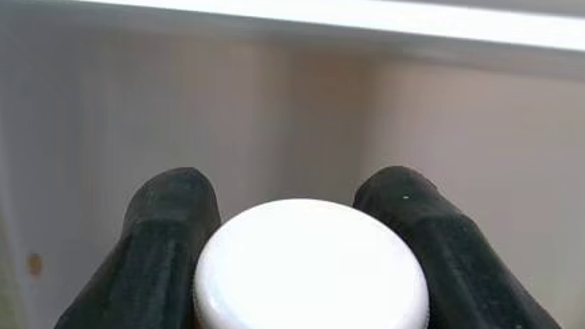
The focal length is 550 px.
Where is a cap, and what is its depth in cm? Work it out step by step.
Location: (313, 298)
Edges: (197, 327), (425, 327)
Apparent size = 425 − 197 = 228 px
Physical size ≈ 2.6 cm
Depth = focal length × physical size ÷ apparent size = 550 × 2.6 ÷ 228 = 6.3 cm
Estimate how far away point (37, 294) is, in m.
0.306
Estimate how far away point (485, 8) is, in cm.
19.1
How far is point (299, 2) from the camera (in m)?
0.194
